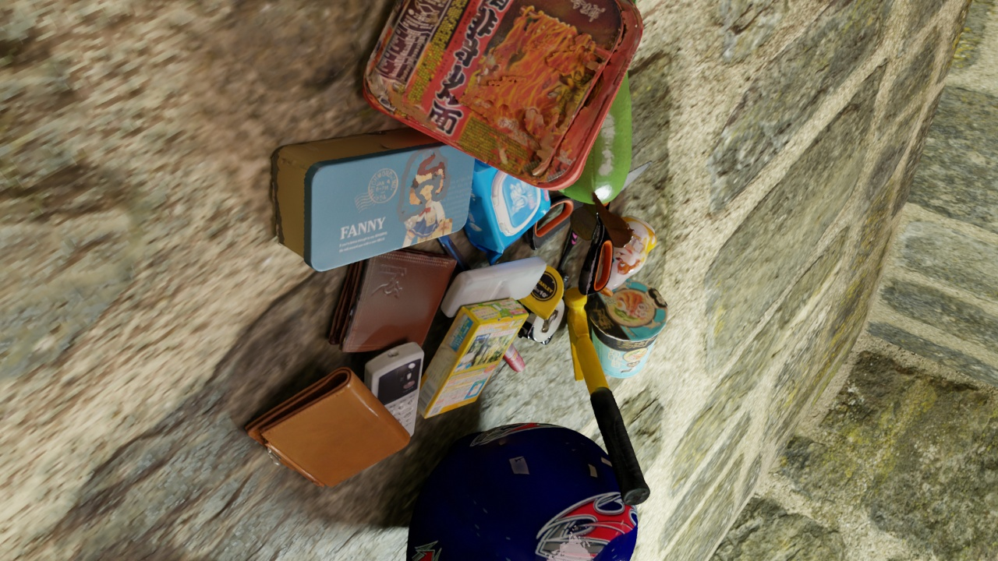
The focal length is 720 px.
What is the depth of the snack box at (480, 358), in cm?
77.6
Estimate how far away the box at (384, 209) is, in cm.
57.8
